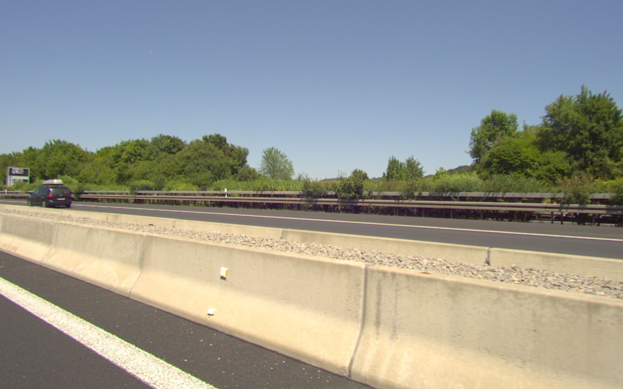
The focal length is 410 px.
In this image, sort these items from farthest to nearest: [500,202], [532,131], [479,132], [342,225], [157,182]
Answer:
[157,182], [479,132], [532,131], [500,202], [342,225]

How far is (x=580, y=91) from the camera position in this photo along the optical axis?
1518 inches

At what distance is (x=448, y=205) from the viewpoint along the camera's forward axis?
18.6 m

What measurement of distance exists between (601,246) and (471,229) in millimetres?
4061

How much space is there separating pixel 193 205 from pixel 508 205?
22492mm

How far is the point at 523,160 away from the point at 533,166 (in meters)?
0.98

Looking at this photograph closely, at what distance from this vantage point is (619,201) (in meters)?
14.7

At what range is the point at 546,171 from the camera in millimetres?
37095

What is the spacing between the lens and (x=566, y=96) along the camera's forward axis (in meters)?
39.8

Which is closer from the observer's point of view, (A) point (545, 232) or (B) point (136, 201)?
(A) point (545, 232)

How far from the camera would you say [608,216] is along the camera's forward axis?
1642 cm

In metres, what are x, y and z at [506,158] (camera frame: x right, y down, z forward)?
(18.38, -3.33, 38.99)

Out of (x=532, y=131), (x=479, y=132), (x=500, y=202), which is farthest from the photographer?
(x=479, y=132)

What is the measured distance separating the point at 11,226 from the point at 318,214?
14167 mm

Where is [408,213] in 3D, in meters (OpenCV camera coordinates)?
(5.16, 0.96, 22.08)

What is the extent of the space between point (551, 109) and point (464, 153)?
40.2ft

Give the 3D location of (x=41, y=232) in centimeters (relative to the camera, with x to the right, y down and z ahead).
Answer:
(-538, 73, 806)

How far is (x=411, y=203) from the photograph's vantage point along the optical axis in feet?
64.5

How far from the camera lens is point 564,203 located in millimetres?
16199

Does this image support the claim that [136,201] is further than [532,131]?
No

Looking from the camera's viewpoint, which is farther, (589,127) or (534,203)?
(589,127)

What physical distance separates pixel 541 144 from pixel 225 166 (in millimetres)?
49919

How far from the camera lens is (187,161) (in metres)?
75.9
